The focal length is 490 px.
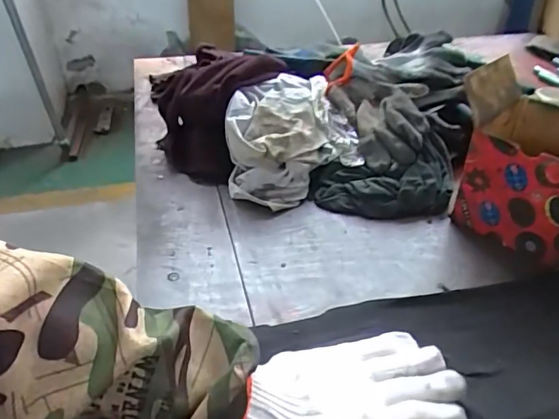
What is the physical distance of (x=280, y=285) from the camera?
495 mm

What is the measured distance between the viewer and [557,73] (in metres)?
0.992

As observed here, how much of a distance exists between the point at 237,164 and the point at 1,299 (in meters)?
0.409

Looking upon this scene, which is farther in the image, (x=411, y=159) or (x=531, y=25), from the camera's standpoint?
(x=531, y=25)

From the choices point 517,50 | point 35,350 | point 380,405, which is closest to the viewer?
point 35,350

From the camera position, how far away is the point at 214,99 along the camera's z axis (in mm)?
661

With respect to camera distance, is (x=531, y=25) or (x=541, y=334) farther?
(x=531, y=25)

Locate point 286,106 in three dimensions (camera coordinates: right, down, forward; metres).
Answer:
(0.010, -0.140, 0.660)

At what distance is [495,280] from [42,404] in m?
0.437

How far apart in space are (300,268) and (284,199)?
0.404 feet

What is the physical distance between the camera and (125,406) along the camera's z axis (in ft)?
0.931

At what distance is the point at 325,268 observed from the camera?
1.700 feet

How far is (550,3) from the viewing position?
1.200 meters

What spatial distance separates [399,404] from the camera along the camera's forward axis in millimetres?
350

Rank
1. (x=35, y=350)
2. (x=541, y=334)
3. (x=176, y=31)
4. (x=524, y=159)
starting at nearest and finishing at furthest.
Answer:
(x=35, y=350) → (x=541, y=334) → (x=524, y=159) → (x=176, y=31)

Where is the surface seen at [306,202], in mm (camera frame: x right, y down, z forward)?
(34, -9, 614)

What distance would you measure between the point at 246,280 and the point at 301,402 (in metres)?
0.191

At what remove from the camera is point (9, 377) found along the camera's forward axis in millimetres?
250

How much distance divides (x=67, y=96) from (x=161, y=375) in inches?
78.58

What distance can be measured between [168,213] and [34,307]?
0.326 m

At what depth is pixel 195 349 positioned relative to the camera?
310 mm

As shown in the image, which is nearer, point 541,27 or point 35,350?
point 35,350

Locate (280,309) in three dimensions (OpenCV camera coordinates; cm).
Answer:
(0.1, 9.7, 46.9)
